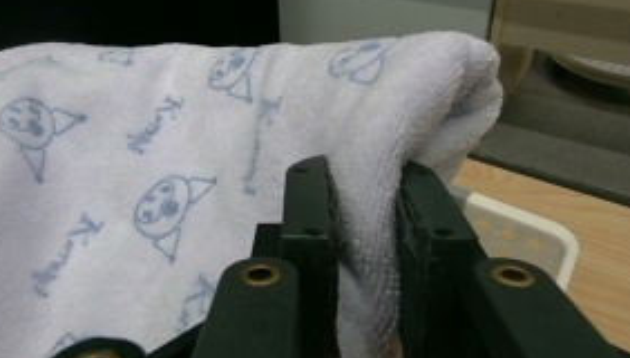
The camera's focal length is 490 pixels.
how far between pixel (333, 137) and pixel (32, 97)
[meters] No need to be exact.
0.11 m.
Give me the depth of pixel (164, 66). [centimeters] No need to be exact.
17 cm.
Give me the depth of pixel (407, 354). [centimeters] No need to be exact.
8 cm.
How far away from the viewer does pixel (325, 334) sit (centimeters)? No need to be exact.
8 cm.
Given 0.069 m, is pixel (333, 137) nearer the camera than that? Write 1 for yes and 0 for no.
0
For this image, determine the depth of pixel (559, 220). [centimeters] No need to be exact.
39 cm.
